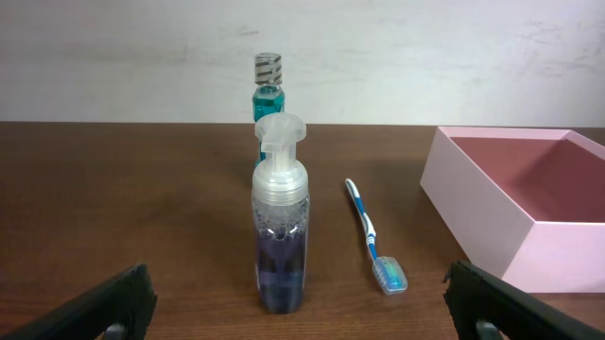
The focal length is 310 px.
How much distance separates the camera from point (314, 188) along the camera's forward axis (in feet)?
1.407

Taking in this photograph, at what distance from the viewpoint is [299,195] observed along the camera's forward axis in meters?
0.217

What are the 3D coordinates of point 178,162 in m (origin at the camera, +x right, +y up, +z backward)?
(-0.195, 0.012, -0.478)

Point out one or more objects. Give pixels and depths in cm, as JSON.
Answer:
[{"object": "teal bottle", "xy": [267, 90], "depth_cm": 35.7}, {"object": "pump bottle", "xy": [280, 227], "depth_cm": 22.0}, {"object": "container", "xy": [477, 208], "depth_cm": 32.0}]

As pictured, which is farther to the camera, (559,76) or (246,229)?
(559,76)

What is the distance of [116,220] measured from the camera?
360mm

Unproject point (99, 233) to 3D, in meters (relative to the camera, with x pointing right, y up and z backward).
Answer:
(-0.227, -0.071, -0.340)

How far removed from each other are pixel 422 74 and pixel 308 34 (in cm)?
23.5

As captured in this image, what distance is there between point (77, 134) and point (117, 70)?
5.39 inches

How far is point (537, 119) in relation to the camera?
2.184ft

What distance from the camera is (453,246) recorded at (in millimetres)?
344

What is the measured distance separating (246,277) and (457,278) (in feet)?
0.794

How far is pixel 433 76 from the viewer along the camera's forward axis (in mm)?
601

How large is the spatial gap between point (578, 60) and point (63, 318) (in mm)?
837

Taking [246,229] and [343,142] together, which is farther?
[343,142]

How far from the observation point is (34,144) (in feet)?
1.673

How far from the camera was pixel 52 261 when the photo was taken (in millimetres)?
305

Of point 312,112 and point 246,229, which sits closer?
point 246,229
